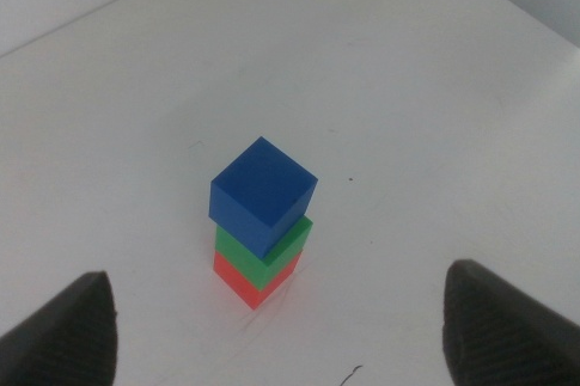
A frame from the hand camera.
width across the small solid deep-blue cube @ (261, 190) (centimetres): 6
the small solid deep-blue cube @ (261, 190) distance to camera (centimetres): 34
